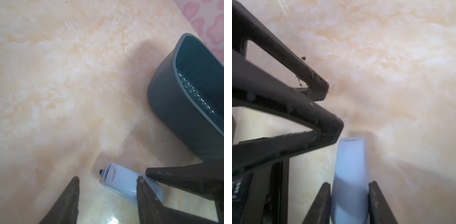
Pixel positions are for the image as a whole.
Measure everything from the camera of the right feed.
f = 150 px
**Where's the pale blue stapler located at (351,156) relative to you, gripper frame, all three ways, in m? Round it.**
right 0.00, up 0.01, forward 0.02

